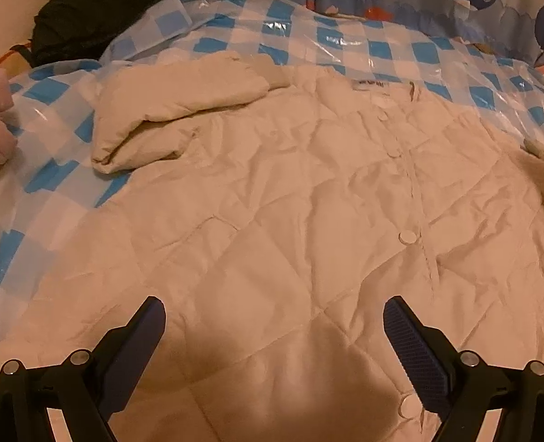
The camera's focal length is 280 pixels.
The photo places the cream quilted coat at (297, 207) at a depth of 217 mm.
The photo places the checked bed cover at (228, 38) at a depth of 450 mm.
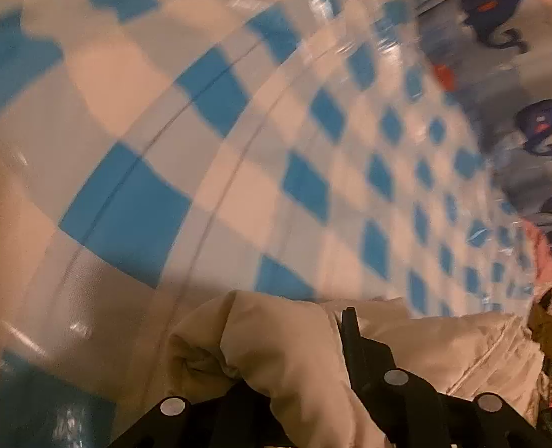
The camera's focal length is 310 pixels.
The photo places point (338, 31) at a depth of 306 mm.
The photo places point (143, 50) at a depth of 152 mm.
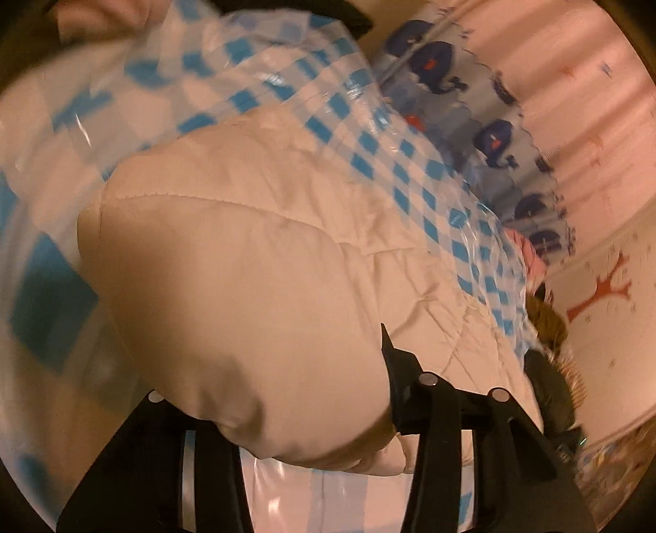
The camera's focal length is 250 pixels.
The photo places the blue-and-white checked plastic cloth at (336, 107) at a depth of 443 mm.
The photo places point (409, 404) at a depth of 70 mm.
